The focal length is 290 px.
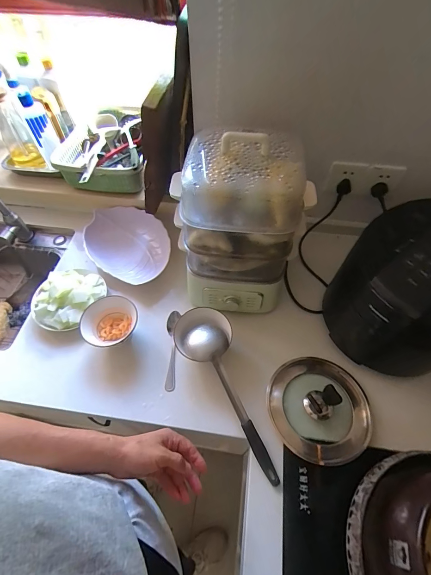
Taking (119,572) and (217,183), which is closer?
(119,572)

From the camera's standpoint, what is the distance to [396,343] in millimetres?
563

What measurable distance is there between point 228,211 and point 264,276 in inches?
7.18

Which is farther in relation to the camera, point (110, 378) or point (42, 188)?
point (42, 188)

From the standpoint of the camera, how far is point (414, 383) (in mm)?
616

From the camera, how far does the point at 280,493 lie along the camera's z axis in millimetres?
527

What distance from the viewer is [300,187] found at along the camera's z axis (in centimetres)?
47.0

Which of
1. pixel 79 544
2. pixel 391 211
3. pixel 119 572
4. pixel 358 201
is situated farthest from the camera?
pixel 358 201

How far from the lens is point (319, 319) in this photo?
692 mm

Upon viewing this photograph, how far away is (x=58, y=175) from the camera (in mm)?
807

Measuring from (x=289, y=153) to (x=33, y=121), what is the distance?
65.3 cm

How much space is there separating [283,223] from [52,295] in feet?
1.773

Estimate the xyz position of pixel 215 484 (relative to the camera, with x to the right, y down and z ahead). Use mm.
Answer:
(-1, 724, 1086)

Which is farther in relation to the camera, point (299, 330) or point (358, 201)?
point (358, 201)

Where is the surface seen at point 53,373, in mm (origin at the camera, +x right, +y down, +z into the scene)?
(-357, 189, 649)

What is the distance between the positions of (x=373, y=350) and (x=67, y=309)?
0.659m

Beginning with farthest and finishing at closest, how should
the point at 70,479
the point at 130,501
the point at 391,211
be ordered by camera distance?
the point at 391,211 > the point at 130,501 > the point at 70,479

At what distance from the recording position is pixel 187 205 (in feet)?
1.664

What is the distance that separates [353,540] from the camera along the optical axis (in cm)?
42.1

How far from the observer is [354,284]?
1.887 feet

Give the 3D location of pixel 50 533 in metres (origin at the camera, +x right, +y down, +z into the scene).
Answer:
(-0.138, 0.204, 0.245)

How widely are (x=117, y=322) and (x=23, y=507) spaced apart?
441 mm

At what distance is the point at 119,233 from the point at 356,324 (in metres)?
0.646
